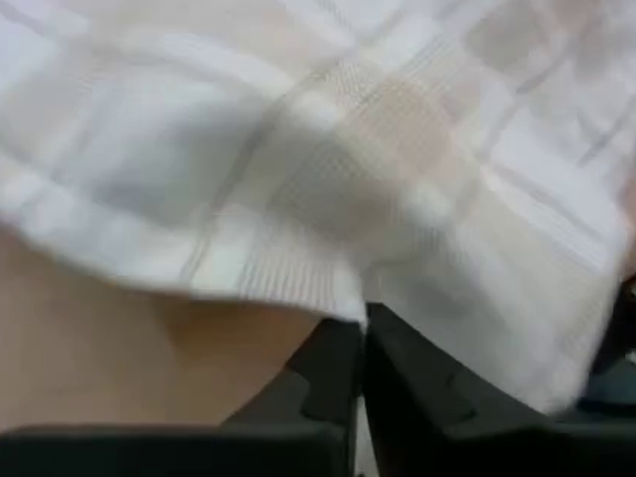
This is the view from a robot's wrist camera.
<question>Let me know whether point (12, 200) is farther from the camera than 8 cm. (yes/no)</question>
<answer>Yes</answer>
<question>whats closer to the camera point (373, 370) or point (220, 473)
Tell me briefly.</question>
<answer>Point (220, 473) is nearer the lens.</answer>
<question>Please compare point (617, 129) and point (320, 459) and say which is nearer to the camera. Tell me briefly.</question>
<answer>That would be point (320, 459).</answer>
